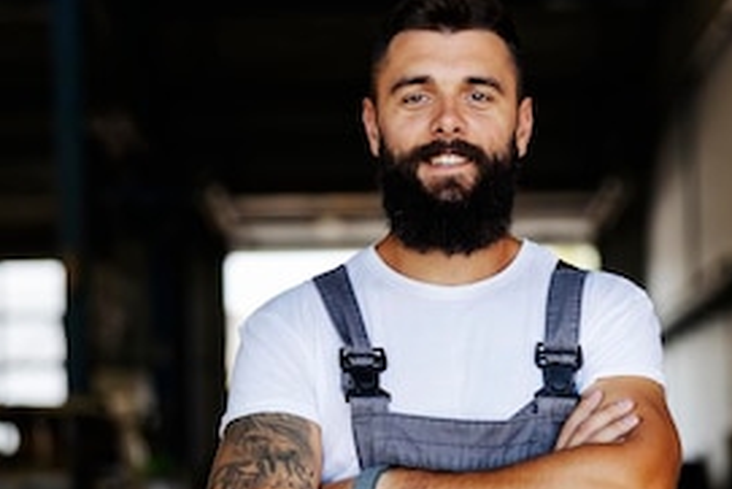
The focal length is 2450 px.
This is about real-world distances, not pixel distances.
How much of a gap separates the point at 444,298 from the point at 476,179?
5.0 inches

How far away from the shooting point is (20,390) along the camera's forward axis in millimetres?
33305

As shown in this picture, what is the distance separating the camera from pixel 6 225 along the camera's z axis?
31.3 metres

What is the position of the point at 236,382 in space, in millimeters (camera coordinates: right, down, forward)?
(-135, 144, 2552)

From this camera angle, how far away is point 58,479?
480 inches

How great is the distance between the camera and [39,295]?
3284cm

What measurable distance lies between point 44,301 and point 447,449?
30768mm

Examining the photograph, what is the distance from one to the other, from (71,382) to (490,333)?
13248 millimetres

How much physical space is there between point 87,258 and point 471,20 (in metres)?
13.5

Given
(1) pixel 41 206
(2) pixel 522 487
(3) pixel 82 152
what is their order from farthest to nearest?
(1) pixel 41 206
(3) pixel 82 152
(2) pixel 522 487

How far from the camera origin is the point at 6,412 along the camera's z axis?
1210cm

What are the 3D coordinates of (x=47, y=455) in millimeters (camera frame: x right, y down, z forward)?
(-1630, 1078, 12552)

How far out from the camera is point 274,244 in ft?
109

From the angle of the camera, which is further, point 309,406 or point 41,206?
point 41,206

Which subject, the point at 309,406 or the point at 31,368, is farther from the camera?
the point at 31,368

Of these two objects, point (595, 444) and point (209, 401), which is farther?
point (209, 401)

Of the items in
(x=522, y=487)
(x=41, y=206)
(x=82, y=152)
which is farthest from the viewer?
(x=41, y=206)

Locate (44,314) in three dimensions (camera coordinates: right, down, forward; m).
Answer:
(-4.31, 0.94, 32.93)

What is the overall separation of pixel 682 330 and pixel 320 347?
22.7 meters

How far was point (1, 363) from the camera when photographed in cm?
3294

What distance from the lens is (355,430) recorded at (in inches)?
99.0

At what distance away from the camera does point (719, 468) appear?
22.7m

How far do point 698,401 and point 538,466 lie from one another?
22581mm
